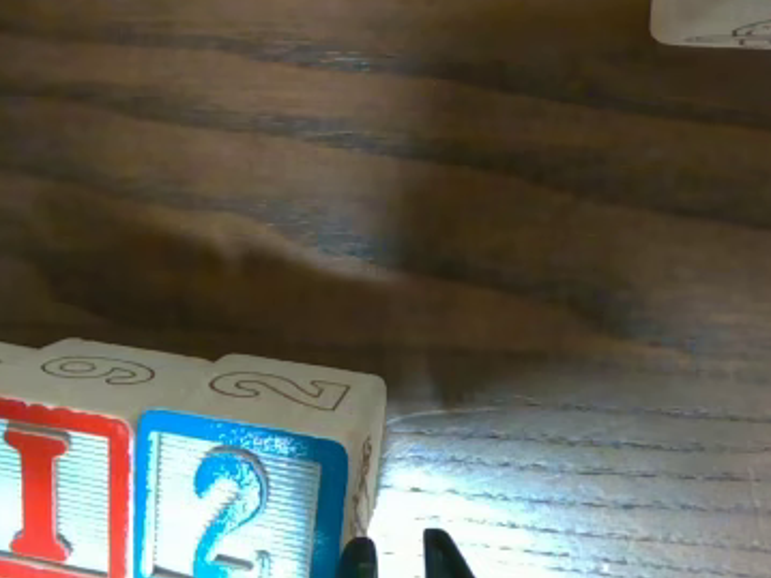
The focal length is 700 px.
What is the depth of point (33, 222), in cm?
12.1
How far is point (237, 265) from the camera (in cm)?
11.7
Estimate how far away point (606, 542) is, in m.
0.12
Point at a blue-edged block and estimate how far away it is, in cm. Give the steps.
Location: (288, 531)
Endpoints: (135, 504), (341, 539)
Span in pixels = √((341 - 135)² + (539 - 504)²) = 209 px
Physical span ≈ 2.9 cm
Depth = focal length × physical span / span in pixels = 700 × 2.9 / 209 = 9.7 cm
